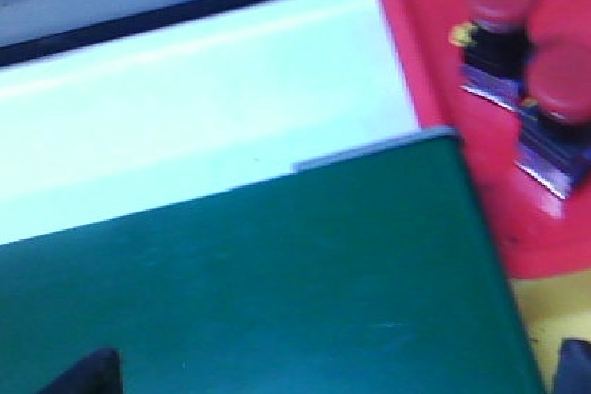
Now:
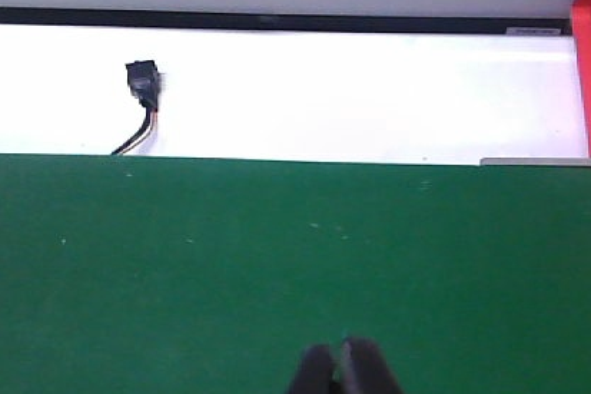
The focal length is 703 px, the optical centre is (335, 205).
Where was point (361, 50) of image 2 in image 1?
[158, 51]
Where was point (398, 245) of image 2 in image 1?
[223, 297]
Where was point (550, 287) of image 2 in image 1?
[391, 298]
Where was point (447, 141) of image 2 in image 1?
[272, 132]
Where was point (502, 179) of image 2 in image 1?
[319, 185]
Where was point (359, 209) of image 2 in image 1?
[172, 266]
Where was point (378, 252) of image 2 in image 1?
[202, 312]
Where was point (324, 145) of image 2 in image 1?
[141, 175]
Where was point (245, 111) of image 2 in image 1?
[45, 158]
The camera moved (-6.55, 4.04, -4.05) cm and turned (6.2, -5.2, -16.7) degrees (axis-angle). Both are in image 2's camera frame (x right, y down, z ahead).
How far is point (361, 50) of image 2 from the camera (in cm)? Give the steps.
Match in image 1: (158, 51)
Lens distortion: small
With the camera's turn undone = (158, 51) rotated by (-6.2, 5.2, 16.7) degrees = (265, 97)
Parallax in x = 265 − 361 = -96 px
Pixels from centre = 265 − 335 = -70 px
Depth = (focal length × move right − pixels from centre × move ahead) ÷ parallax = (703 × (-6.55) − (-70) × (-4.05)) ÷ (-96) = (-4604.65 − 283.5) ÷ (-96) = -4888.15 ÷ (-96) = 50.9 cm
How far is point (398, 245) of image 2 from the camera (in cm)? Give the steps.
Match in image 1: (223, 297)
Lens distortion: small
With the camera's turn undone = (223, 297) rotated by (-6.2, 5.2, 16.7) degrees = (253, 346)
Parallax in x = 253 − 398 = -145 px
Pixels from centre = 253 − 335 = -82 px
Depth = (focal length × move right − pixels from centre × move ahead) ÷ parallax = (703 × (-6.55) − (-82) × (-4.05)) ÷ (-145) = (-4604.65 − 332.1) ÷ (-145) = -4936.75 ÷ (-145) = 34.0 cm
